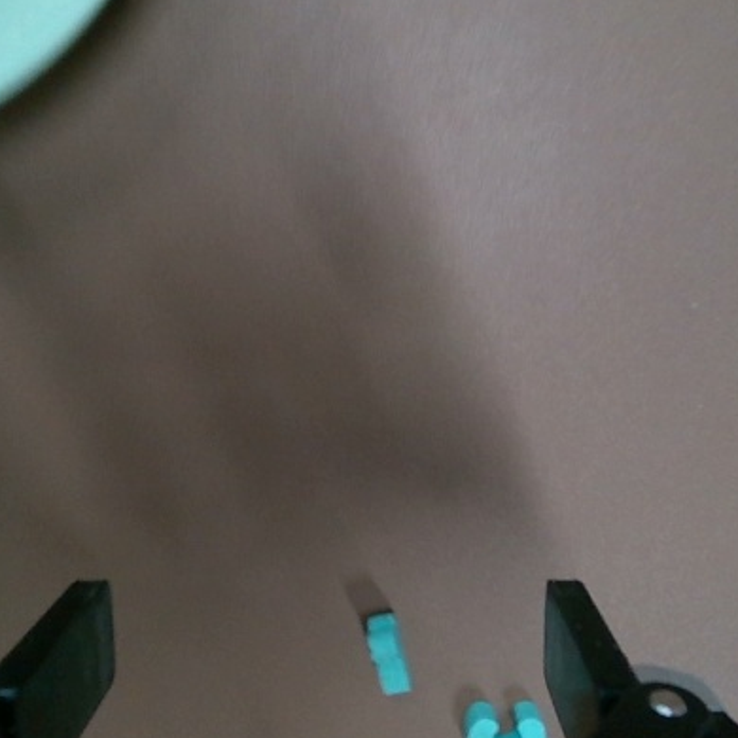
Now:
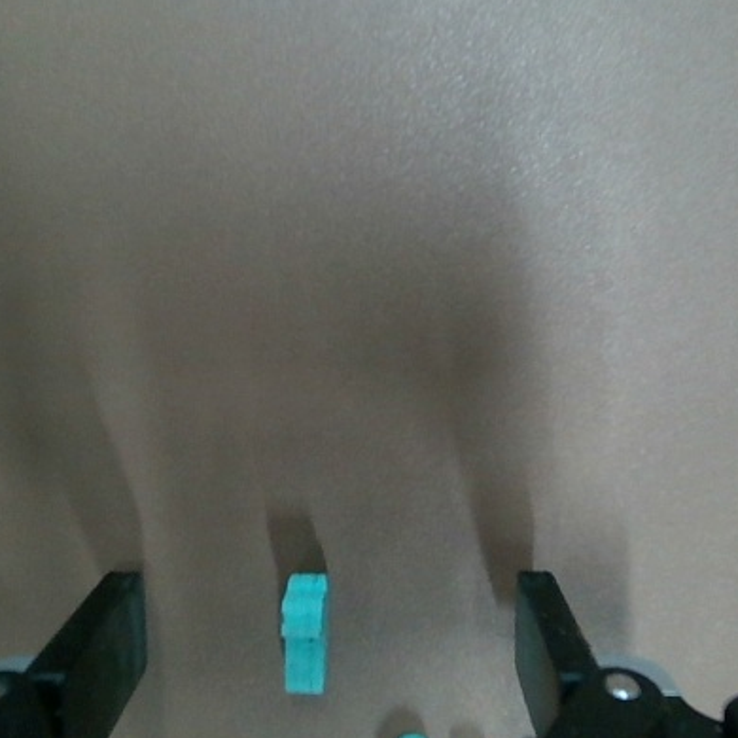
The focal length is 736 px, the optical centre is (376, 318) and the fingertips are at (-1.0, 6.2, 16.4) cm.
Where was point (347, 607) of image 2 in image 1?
[412, 630]
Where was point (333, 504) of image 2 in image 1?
[386, 567]
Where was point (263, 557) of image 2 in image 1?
[346, 611]
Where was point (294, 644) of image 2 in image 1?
[382, 663]
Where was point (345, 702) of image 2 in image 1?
[427, 692]
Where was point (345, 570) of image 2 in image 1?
[405, 607]
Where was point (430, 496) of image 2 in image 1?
[456, 542]
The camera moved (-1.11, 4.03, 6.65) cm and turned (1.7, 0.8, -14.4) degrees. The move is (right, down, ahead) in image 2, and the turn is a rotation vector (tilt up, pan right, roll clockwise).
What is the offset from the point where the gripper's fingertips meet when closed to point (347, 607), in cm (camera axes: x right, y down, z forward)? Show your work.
In image 1: (412, 630)
Lens distortion: small
Without the rotation = (412, 630) rotated by (-1.7, -0.8, 14.4) degrees = (320, 654)
Disparity in y = 654 − 607 = 47 px
Pixels from centre = 654 − 318 = 336 px
Depth = (focal length × move down − pixels from centre × move ahead) / disparity = (736 × 4.03 − 336 × 6.65) / 47 = (2966.08 − 2234.4) / 47 = 731.68 / 47 = 15.6 cm
Right of the camera = (x − centre x) × depth / focal length = (347 − 376) × 15.6 / 736 = -0.6 cm
Down from the camera = (y − centre y) × depth / focal length = (607 − 318) × 15.6 / 736 = 6.1 cm
From the fingertips = (right, down, depth) − fingertips = (-0.6, 6.1, 15.6) − (-1.0, 6.2, 16.4) = (0.4, -0.1, -0.8) cm
If I closed now, would that point be between the fingertips? yes
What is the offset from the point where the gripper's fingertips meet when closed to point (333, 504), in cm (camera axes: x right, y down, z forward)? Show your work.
In image 1: (386, 567)
Lens distortion: small
Without the rotation = (386, 567) rotated by (-1.7, -0.8, 14.4) degrees = (310, 585)
Disparity in y = 585 − 504 = 81 px
Pixels from centre = 585 − 318 = 267 px
Depth = (focal length × move down − pixels from centre × move ahead) / disparity = (736 × 4.03 − 267 × 6.65) / 81 = (2966.08 − 1775.55) / 81 = 1190.53 / 81 = 14.7 cm
Right of the camera = (x − centre x) × depth / focal length = (333 − 376) × 14.7 / 736 = -0.9 cm
Down from the camera = (y − centre y) × depth / focal length = (504 − 318) × 14.7 / 736 = 3.7 cm
From the fingertips = (right, down, depth) − fingertips = (-0.9, 3.7, 14.7) − (-1.0, 6.2, 16.4) = (0.1, -2.5, -1.7) cm
If I closed now, would that point be between the fingertips? no
